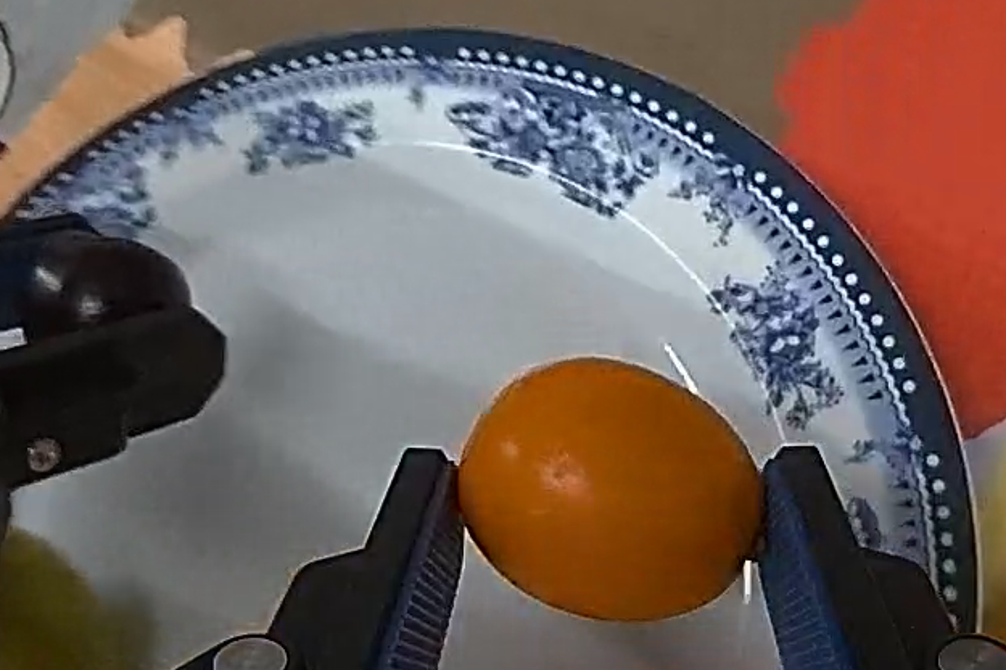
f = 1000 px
### If you average the pixel positions of the yellow-green fruit seen at (x=52, y=636) and the bright orange citrus fruit seen at (x=615, y=498), is the result to the right or left of the bright orange citrus fruit seen at (x=615, y=498)?
left

### In the camera view, does sliding the yellow-green fruit seen at (x=52, y=636) toward the bright orange citrus fruit seen at (x=615, y=498) mean moving it right or left?
right

